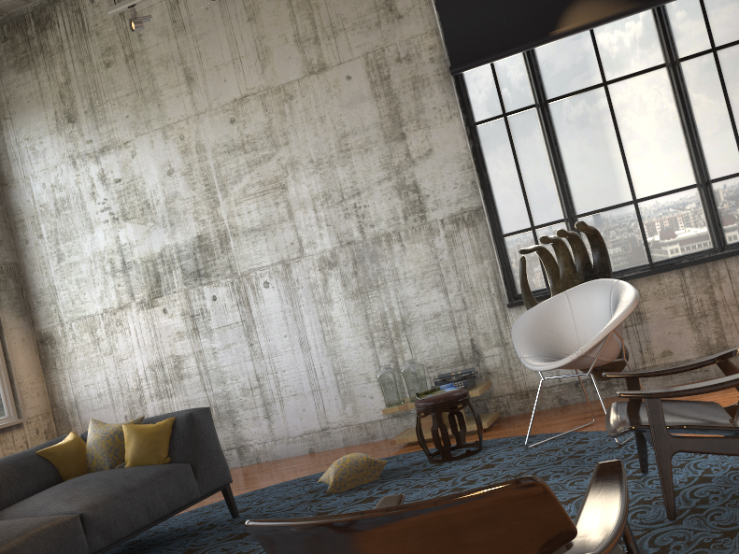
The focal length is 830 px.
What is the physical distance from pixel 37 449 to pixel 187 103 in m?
3.98

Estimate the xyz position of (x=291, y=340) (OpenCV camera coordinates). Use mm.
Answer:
(-760, 616, 8050)

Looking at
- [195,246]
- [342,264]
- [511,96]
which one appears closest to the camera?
[511,96]

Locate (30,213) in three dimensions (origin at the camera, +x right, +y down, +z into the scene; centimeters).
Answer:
(-368, -69, 909)

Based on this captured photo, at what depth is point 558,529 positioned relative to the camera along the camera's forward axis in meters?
1.76

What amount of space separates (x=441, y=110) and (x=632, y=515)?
4518 mm

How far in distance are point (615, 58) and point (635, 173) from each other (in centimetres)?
99

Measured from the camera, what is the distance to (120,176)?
8.66 m

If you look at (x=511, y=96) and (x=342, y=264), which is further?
(x=342, y=264)

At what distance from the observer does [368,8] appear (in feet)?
25.0

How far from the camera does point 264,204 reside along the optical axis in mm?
8086

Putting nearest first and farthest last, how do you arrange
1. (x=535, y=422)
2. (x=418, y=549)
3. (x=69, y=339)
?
(x=418, y=549) → (x=535, y=422) → (x=69, y=339)

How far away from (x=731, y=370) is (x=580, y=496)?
3.35ft

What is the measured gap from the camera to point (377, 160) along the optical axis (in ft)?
25.1

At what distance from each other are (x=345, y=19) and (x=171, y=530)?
15.4 ft

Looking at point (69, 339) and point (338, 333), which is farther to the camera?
point (69, 339)

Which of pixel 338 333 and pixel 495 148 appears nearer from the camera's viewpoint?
pixel 495 148

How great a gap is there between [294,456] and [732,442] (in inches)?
205

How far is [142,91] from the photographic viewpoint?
8.52 metres

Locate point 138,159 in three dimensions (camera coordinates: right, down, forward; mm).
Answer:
(-2370, -1210, 8574)

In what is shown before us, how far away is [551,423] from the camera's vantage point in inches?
255

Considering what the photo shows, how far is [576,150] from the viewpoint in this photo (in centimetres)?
712

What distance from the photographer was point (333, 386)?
7916 mm
